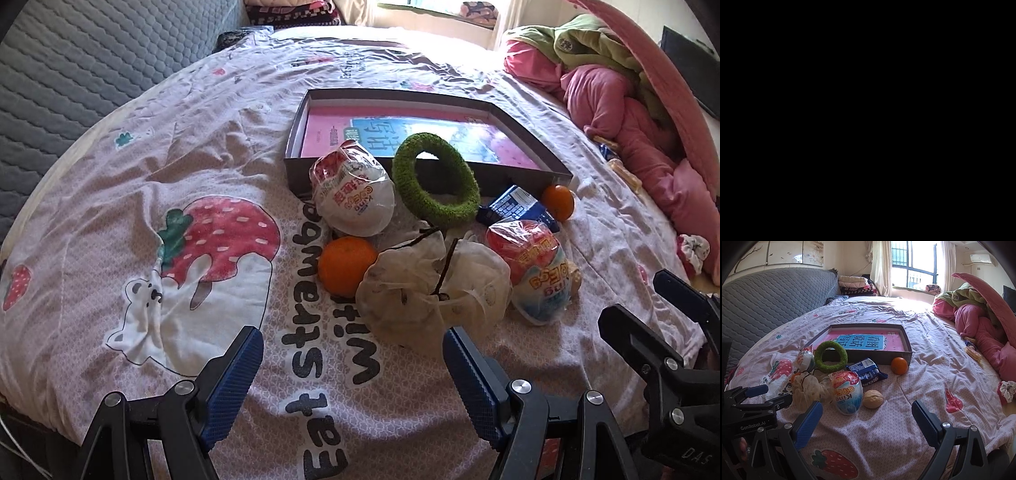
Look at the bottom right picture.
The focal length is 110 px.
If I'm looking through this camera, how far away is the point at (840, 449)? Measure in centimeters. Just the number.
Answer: 13.1
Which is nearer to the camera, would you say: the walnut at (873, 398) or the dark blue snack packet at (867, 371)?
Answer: walnut
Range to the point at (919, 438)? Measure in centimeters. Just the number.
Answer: 13.3
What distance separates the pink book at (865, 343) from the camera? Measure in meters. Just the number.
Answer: 0.344
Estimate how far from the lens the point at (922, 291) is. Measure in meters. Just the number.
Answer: 2.139
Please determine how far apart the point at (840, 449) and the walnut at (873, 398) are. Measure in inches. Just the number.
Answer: 3.8
